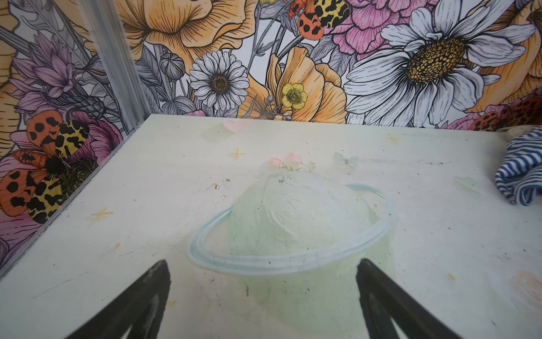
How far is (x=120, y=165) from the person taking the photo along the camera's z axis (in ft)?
0.976

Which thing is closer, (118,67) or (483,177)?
(483,177)

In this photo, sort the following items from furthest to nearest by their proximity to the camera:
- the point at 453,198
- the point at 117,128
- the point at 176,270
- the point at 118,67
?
the point at 117,128
the point at 118,67
the point at 453,198
the point at 176,270

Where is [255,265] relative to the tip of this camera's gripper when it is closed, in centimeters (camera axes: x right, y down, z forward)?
(-0.9, 4.9, 10.7)

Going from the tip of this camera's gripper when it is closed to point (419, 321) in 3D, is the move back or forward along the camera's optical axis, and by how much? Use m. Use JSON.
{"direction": "back", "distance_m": 0.035}

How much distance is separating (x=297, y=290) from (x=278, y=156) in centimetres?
20.1

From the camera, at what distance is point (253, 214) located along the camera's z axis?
24.8 centimetres

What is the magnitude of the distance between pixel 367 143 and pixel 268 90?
0.237 m

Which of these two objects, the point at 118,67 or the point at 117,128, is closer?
the point at 118,67

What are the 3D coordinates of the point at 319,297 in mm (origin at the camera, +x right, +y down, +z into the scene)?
(53, 120, 182)

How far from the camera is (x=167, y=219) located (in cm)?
23.5

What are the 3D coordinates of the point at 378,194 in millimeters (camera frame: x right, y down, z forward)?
(171, 44, 286)

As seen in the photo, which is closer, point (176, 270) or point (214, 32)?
point (176, 270)

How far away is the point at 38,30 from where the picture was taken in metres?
0.252

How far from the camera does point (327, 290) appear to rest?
187 mm

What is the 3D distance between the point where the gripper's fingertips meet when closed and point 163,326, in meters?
0.132

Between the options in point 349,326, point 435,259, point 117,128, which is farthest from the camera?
point 117,128

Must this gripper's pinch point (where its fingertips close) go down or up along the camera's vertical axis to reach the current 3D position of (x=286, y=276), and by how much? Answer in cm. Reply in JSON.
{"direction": "down", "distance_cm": 5.7}

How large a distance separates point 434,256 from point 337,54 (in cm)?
35.3

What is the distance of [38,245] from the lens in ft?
0.663

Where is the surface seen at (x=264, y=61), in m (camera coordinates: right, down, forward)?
(-0.001, -0.197, 0.396)

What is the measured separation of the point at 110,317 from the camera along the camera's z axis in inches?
2.45

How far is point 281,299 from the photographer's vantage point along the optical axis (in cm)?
18.0

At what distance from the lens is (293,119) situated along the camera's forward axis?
18.62 inches

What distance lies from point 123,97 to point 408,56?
596 millimetres

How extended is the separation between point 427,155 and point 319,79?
25.5cm

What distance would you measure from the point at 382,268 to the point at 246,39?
15.98 inches
